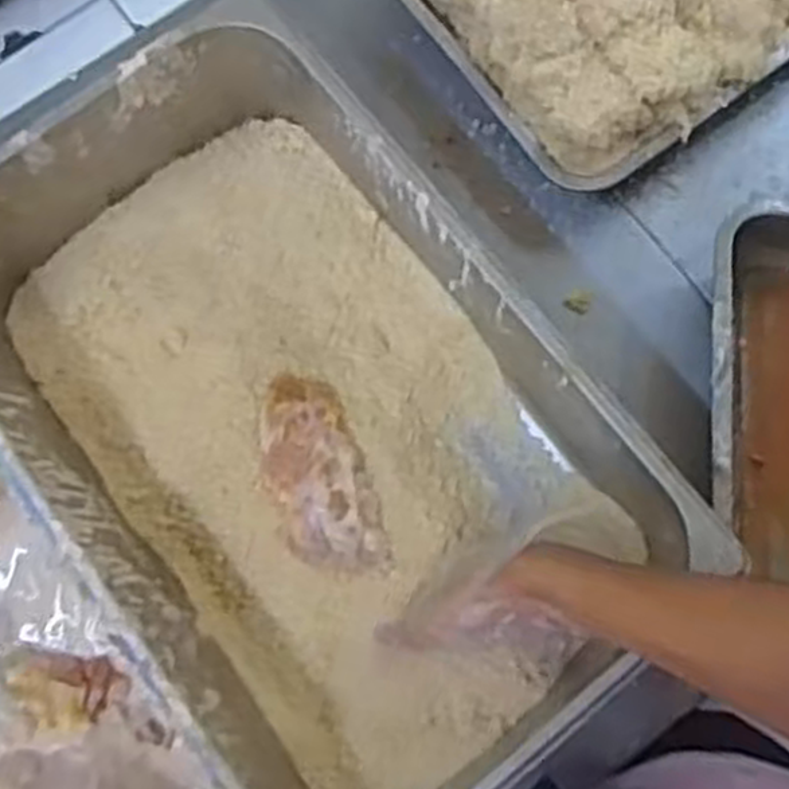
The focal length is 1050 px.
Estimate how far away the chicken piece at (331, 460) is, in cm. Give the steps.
Opposite edges: (278, 375), (353, 573)
Actual span ≈ 15.5 cm
Span in pixels = √((353 − 278)² + (573 − 375)²) = 212 px
Depth = focal length × actual span / span in pixels = 1050 × 15.5 / 212 = 76.8 cm
